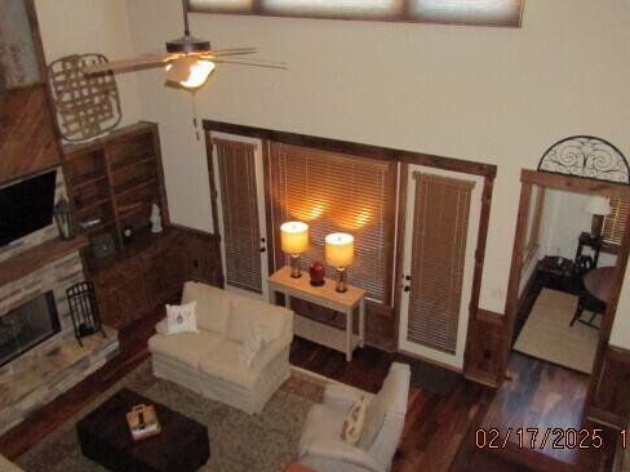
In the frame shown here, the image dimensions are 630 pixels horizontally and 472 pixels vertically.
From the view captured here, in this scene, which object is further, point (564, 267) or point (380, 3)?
point (564, 267)

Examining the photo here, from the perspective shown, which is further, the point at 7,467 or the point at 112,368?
the point at 112,368

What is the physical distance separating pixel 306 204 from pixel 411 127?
1.61 meters

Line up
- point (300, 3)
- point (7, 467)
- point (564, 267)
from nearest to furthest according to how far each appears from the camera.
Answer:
point (7, 467) < point (300, 3) < point (564, 267)

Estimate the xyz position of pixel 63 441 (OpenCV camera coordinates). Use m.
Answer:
(-2.34, 1.92, 5.68)

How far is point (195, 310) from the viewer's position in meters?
6.55

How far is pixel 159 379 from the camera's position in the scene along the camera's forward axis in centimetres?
649

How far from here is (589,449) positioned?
564 cm

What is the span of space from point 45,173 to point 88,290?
4.65 feet

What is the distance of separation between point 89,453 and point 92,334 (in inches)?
69.2

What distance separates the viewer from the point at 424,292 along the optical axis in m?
6.40

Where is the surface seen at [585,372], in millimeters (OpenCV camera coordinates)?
(3022, 1519, 6716)

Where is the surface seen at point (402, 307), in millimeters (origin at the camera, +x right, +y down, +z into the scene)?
(960, 787, 6621)

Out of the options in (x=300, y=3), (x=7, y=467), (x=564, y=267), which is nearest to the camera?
(x=7, y=467)

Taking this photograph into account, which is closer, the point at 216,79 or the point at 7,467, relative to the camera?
the point at 7,467

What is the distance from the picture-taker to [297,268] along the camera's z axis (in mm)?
7011

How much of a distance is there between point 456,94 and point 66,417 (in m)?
4.90

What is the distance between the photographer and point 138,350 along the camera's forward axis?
6999 mm

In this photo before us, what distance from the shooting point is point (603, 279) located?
7.55 metres

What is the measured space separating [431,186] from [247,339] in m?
2.37

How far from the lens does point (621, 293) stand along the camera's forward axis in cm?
535

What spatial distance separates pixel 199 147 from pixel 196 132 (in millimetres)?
199

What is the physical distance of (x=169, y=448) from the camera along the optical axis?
5.05 metres
